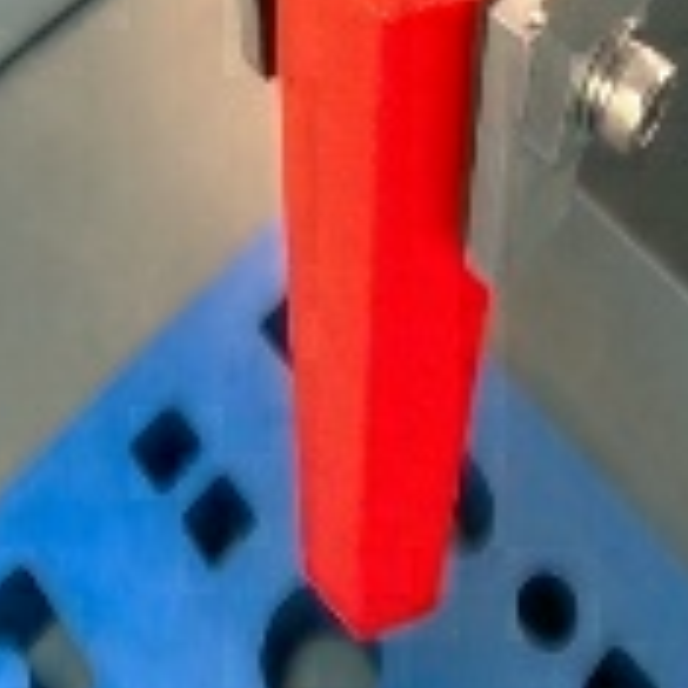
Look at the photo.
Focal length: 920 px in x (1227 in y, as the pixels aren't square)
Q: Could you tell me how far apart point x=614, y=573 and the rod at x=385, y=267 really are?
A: Approximately 23.0 centimeters.
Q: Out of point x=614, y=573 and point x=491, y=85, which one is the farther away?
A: Point x=614, y=573.
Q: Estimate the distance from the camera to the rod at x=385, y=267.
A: Approximately 14.1 centimeters.
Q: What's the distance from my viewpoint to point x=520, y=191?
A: Approximately 12.2 centimeters.
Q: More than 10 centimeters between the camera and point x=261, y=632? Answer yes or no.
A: Yes.
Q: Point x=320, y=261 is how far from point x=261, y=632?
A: Approximately 20.5 centimeters.
